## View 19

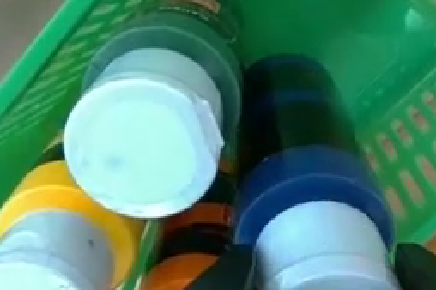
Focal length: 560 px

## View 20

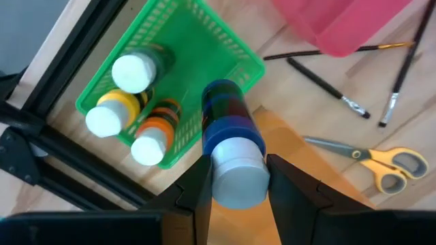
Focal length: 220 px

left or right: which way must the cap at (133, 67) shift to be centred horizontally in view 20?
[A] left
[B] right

[B] right

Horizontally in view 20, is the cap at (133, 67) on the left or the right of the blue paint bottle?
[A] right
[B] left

[B] left

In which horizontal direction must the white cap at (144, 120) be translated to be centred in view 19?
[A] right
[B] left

[A] right

